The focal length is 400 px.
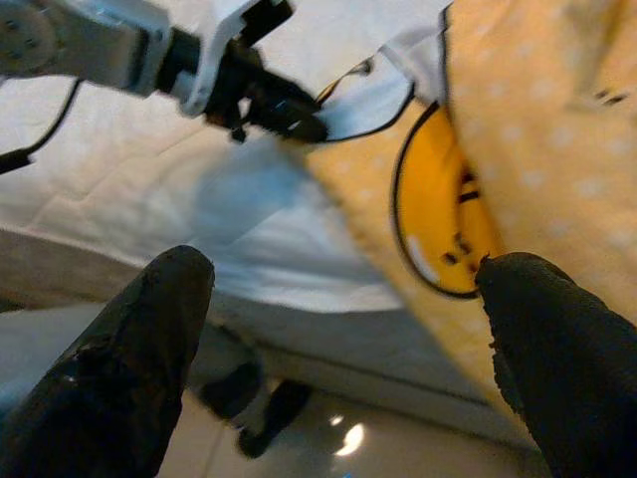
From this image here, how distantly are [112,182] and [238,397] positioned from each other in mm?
321

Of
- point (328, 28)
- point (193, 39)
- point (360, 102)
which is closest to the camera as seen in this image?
point (193, 39)

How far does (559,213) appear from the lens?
22.1cm

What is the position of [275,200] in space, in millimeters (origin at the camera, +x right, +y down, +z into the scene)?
(-37, -31, 353)

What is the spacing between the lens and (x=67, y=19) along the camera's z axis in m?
0.223

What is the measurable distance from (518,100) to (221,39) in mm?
183

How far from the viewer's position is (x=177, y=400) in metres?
0.073

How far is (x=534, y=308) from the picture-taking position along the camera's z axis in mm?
77

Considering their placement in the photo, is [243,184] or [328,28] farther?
[328,28]

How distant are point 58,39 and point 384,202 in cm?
22.3

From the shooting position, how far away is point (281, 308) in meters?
0.441

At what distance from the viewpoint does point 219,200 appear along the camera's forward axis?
0.376 metres

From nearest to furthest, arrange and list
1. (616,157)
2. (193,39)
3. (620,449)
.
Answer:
(620,449) → (616,157) → (193,39)

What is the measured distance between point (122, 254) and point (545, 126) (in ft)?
1.415

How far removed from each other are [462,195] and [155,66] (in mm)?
221

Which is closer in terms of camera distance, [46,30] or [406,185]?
[46,30]

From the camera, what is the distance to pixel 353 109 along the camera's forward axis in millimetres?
323

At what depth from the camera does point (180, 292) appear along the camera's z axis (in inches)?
3.31

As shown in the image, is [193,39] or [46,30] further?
[193,39]

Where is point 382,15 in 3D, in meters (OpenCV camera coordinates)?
(0.068, -0.228, 0.414)

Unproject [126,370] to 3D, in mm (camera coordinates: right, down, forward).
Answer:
(-29, 21, 62)

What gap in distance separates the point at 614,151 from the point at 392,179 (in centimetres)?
13.1

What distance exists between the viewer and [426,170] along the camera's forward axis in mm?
283
